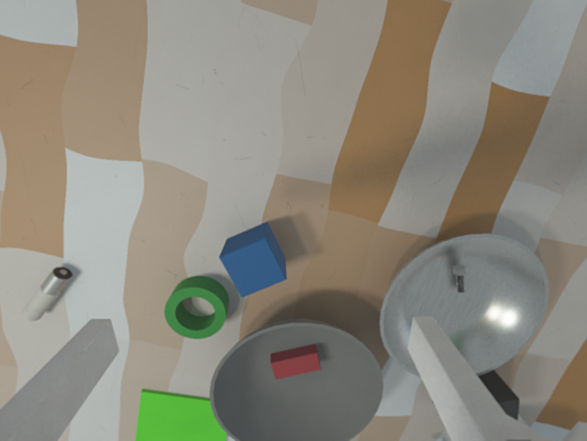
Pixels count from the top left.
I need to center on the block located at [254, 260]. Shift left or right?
Left.
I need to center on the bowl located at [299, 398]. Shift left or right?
Right.
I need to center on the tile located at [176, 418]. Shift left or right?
Left.
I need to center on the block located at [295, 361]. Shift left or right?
Right.
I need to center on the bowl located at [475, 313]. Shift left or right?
Right.
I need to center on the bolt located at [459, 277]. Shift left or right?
Right.
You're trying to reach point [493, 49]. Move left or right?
Right.
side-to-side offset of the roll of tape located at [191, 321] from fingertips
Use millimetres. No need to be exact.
75 mm to the left.
